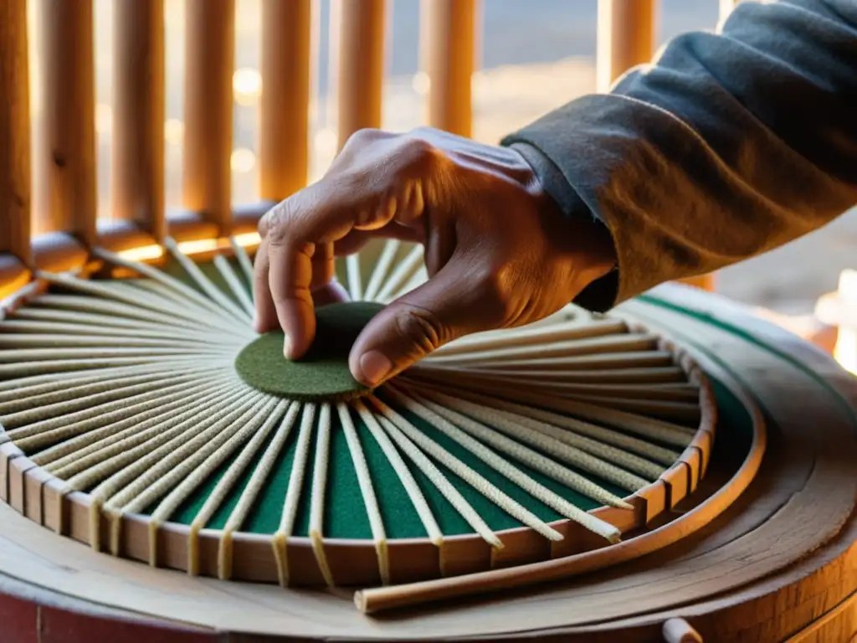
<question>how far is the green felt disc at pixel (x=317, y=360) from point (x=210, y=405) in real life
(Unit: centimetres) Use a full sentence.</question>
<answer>In the real scene, point (x=210, y=405) and the green felt disc at pixel (x=317, y=360) are separated by 5.7 centimetres, point to point.</answer>
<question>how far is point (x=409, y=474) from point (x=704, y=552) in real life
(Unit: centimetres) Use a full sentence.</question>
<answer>In the real scene, point (x=704, y=552) and point (x=409, y=474) are separated by 12.3 centimetres, point to point.</answer>
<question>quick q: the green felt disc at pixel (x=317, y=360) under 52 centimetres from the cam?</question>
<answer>No.</answer>
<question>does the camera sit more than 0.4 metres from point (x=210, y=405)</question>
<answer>Yes.</answer>
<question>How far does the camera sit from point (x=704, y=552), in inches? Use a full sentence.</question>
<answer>The distance between the lens and point (x=704, y=552) is 25.8 inches.</answer>
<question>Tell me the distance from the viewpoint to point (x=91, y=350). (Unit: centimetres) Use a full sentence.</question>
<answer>In this image, the depth of point (x=91, y=350) is roughly 76.9 centimetres.</answer>
